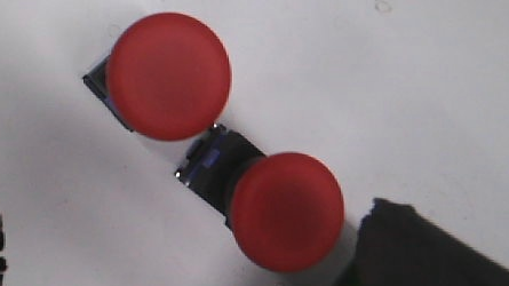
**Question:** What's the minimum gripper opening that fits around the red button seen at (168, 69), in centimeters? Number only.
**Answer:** 4

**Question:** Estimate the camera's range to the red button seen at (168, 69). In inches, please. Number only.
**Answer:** 7

